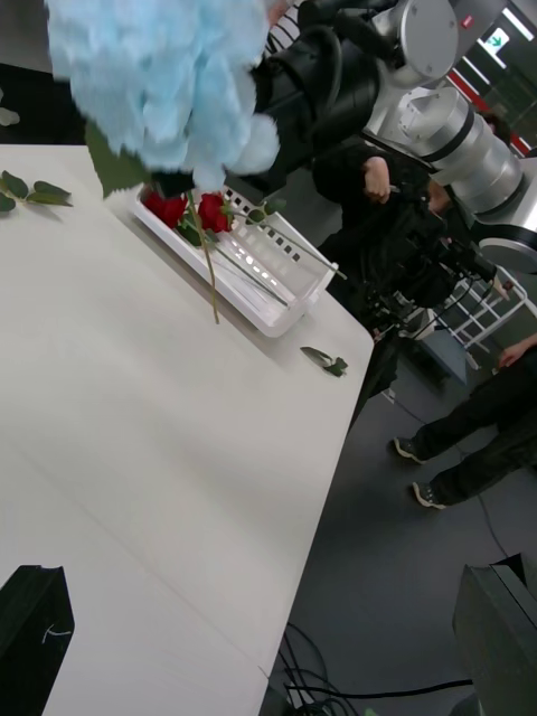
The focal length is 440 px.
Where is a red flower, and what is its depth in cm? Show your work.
Location: (170, 213)
Endpoints: (145, 206), (183, 213)
Size in pixels = √((183 − 145)² + (213 − 206)²) = 39 px
True size ≈ 6.7 cm
Distance from the camera = focal length × true size ÷ size in pixels = 440 × 6.7 ÷ 39 = 75.6 cm
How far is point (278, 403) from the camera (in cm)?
70.9
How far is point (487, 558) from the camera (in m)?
2.33
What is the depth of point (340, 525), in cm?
178.8
